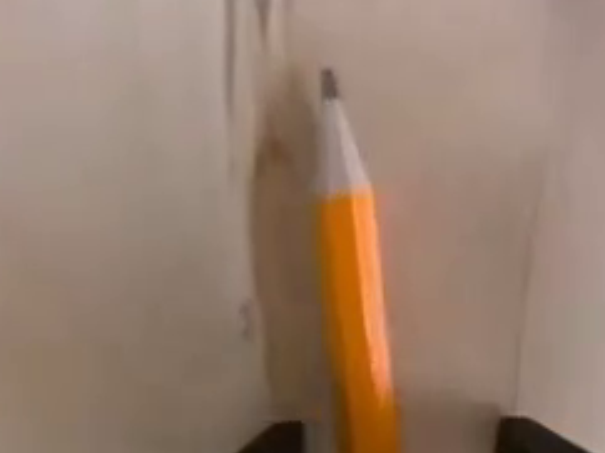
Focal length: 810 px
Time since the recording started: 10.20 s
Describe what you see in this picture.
A sharpened yellow-orange pencil points upward against a plain beige surface, with dark gripper tips just visible at the bottom edge.

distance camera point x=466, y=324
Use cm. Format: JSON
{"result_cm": 10.1}

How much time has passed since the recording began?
10.20 s

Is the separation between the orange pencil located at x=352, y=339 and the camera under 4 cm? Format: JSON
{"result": false}

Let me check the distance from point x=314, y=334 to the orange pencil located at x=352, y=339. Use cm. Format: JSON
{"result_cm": 0.6}

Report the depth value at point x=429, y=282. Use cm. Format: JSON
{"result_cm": 10.1}

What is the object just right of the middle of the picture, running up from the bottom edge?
It is a sharpened pencil.

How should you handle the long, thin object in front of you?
Grip it gently around its painted body and keep its sharp tip from pressing against anything, as the point could snap.

